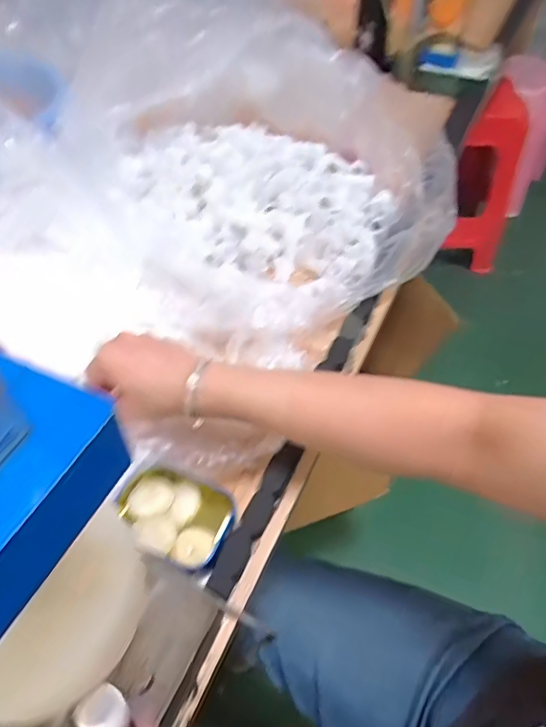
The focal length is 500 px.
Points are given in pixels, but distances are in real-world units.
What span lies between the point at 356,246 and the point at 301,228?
7.8 centimetres

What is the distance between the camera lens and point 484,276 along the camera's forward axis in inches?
67.17

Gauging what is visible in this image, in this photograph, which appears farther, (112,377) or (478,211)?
(478,211)

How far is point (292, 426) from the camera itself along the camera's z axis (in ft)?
1.274

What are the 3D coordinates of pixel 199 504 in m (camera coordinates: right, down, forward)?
(-0.062, 0.120, 0.423)

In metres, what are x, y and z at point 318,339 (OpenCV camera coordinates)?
(0.048, -0.026, 0.533)

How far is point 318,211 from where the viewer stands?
0.661m

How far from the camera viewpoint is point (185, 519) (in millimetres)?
415

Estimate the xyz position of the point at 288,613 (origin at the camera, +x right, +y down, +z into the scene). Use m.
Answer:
(0.016, 0.255, 0.510)

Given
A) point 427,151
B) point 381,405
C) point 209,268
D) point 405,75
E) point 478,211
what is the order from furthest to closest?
1. point 478,211
2. point 405,75
3. point 427,151
4. point 209,268
5. point 381,405

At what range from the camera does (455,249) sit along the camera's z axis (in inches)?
65.18

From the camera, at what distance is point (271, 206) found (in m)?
0.663

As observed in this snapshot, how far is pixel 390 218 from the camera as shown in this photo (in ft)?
2.130

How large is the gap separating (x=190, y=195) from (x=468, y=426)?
1.492 ft

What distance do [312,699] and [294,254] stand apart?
48.9cm

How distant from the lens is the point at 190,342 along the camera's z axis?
1.775 ft

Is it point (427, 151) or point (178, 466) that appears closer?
point (178, 466)

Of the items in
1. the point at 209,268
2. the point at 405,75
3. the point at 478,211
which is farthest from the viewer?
the point at 478,211

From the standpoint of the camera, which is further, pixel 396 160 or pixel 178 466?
pixel 396 160

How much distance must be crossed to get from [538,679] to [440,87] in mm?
1018

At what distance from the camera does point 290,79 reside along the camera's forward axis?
74.5cm

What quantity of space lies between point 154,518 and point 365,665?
0.254 metres

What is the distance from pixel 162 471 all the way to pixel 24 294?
0.995 ft
